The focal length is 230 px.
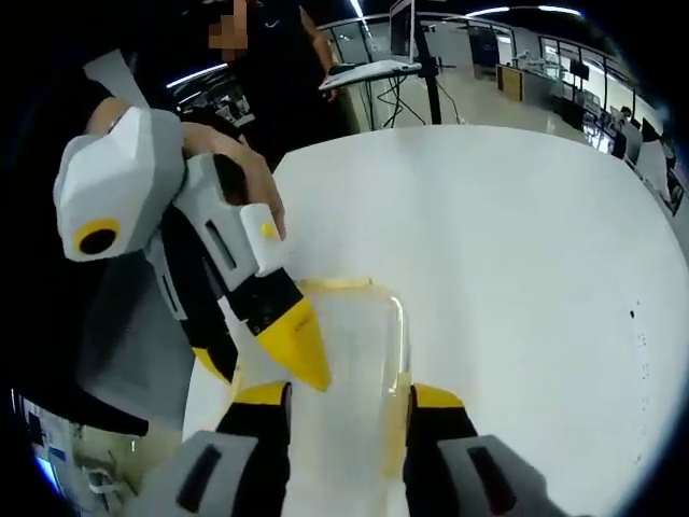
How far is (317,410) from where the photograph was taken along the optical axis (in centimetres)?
17.7

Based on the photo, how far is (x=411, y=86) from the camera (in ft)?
5.939

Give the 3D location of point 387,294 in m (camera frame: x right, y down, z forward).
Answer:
(0.041, 0.019, 0.224)

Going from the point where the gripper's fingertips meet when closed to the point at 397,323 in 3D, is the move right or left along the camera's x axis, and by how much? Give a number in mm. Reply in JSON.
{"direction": "right", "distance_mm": 37}

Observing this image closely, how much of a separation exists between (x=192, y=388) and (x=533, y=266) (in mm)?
441

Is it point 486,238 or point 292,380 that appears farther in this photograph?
point 486,238

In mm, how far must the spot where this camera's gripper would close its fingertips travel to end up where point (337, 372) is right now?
76

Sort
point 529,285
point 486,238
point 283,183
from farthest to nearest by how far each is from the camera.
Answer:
point 283,183
point 486,238
point 529,285

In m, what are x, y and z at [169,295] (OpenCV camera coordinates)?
(-0.120, 0.014, 0.119)

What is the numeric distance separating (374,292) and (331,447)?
15.7cm

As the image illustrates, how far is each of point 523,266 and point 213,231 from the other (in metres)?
0.278

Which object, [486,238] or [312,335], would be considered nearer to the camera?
[312,335]

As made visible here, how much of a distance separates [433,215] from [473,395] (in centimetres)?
21.2

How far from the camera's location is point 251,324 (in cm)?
10.0

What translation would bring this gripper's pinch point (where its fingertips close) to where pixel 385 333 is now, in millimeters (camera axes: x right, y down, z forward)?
(25, -2, 75)

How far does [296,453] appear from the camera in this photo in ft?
0.511

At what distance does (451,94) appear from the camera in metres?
2.187

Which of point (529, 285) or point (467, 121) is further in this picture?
point (467, 121)

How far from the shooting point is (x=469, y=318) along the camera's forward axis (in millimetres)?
186

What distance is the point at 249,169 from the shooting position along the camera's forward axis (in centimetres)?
11.0

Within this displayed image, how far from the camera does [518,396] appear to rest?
0.433ft

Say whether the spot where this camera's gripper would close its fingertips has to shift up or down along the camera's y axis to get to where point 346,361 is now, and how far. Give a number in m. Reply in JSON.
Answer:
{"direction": "down", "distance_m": 0.023}

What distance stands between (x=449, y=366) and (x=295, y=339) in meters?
0.140

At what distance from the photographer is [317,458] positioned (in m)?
0.151

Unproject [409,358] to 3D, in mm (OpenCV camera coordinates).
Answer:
(55, 72, 184)

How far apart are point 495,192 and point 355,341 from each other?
28.4 centimetres

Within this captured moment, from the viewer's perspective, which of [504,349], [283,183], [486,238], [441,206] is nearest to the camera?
[504,349]
